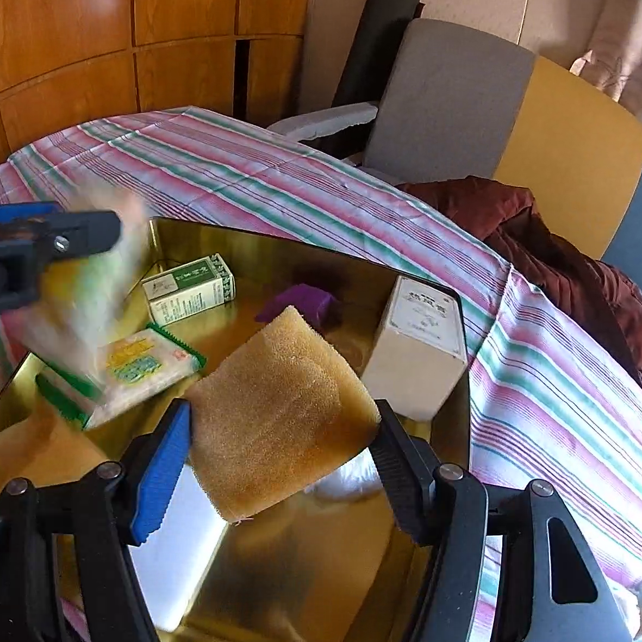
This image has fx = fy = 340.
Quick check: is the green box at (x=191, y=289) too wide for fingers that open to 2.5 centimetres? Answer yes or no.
yes
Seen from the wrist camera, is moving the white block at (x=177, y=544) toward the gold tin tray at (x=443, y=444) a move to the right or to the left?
right
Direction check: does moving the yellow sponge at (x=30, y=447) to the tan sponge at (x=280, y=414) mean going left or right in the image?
right
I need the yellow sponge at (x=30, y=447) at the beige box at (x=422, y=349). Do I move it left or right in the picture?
right
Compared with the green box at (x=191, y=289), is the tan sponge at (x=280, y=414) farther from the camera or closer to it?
closer
